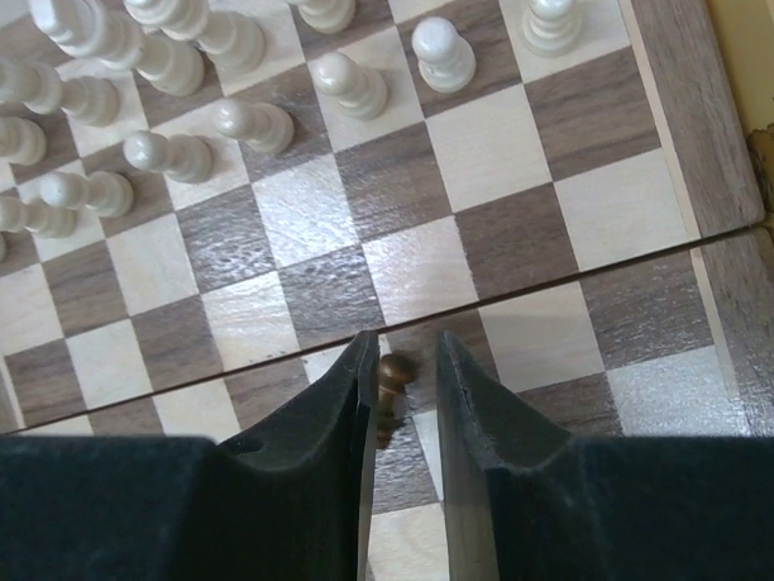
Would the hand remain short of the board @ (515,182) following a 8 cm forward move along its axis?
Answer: no
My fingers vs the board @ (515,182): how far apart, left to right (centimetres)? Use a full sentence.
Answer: The left/right displacement of the board @ (515,182) relative to the tool tip is 3.2 cm to the right.
